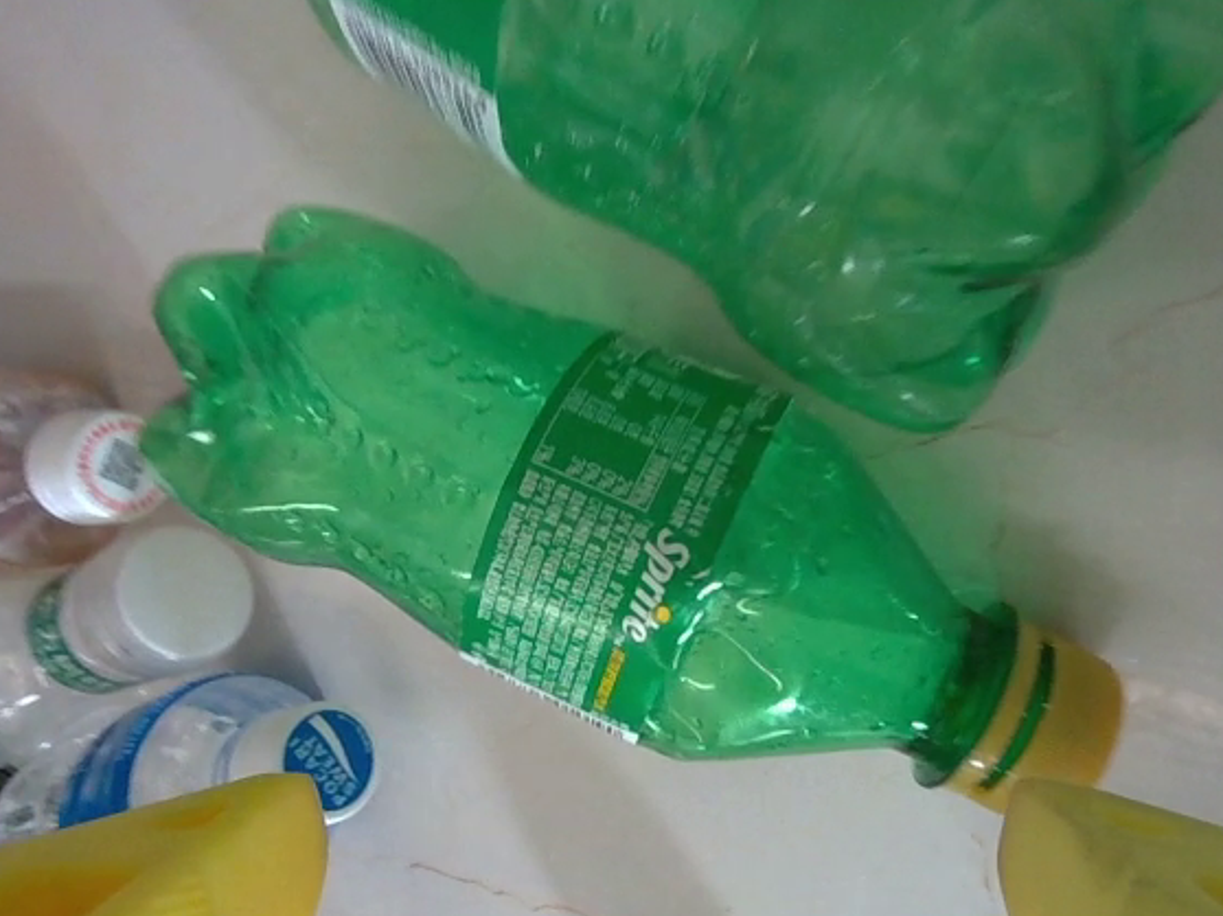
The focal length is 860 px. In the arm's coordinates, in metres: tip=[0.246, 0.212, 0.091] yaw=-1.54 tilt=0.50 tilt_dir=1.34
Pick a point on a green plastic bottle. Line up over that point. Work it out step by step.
Green plastic bottle: pixel (882, 161)
Going straight down, the gripper lands at: (772, 681)
Gap right in the image: about 0.012 m
Gap up in the image: about 0.068 m
Image right, in the arm's axes = (cos(yaw), sin(yaw)) = (cos(-1.54), sin(-1.54)) = (0.031, -1.000)
Image up, in the arm's axes = (-sin(yaw), cos(yaw)) = (1.000, 0.031)
Move = gap right * image right + gap up * image up = 0.012 * (0.031, -1.000) + 0.068 * (1.000, 0.031) = (0.068, -0.010) m
New position = tip + move = (0.246, 0.212) + (0.068, -0.010) = (0.314, 0.202) m
Length of the move = sqrt(0.068^2 + (-0.010)^2) = 0.069 m
Lined up before the move (within 0.02 m)? 0.069 >= 0.02, so no
